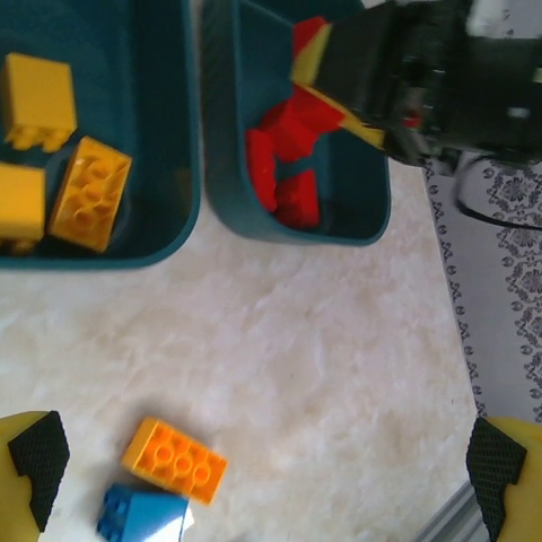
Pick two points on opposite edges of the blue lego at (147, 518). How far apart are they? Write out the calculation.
Physical span ≈ 4.8 cm
Edge pixels: (103, 510), (183, 526)
Span in pixels = √((183 - 103)² + (526 - 510)²) = 82 px
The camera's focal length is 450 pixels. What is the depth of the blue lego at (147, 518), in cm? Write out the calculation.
Distance from the camera = focal length × physical span / span in pixels = 450 × 4.8 / 82 = 26.3 cm
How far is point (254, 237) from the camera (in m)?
0.35
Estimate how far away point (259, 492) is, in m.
0.34
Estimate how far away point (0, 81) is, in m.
0.25
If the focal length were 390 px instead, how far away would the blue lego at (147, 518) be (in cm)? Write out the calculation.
Distance from the camera = focal length × physical span / span in pixels = 390 × 4.8 / 82 = 22.8 cm
